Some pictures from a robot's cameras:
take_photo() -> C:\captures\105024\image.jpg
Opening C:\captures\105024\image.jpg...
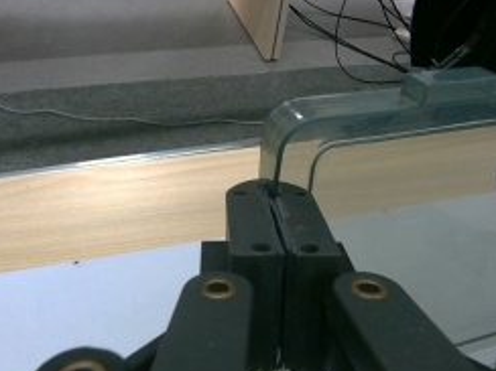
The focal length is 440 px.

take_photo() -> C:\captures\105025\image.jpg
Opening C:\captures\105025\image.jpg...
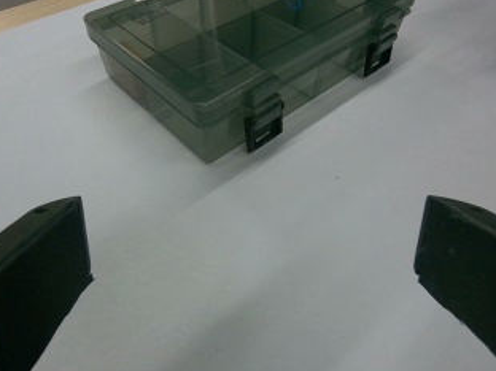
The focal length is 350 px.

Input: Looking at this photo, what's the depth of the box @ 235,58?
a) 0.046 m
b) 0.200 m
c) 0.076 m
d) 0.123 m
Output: b
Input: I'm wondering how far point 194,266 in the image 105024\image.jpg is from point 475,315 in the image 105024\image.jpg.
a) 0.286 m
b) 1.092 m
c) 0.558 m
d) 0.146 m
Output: d
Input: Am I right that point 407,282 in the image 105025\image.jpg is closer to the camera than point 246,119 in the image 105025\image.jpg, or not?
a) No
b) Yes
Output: b
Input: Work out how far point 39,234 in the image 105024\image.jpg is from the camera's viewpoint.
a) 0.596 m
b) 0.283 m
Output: b
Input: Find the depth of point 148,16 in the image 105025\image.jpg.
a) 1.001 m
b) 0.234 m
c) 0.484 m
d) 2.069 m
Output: b
